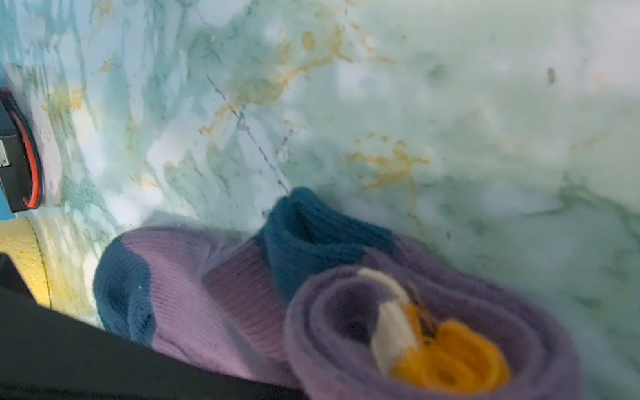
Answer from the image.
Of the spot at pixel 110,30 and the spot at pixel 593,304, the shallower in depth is the spot at pixel 593,304.
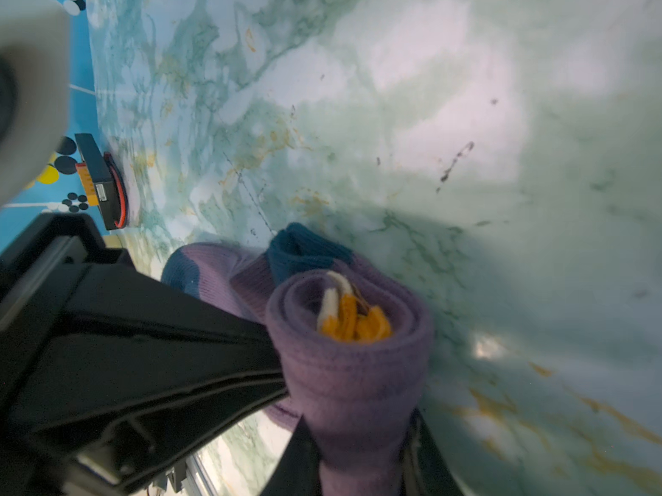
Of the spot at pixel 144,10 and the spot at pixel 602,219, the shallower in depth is the spot at pixel 602,219.
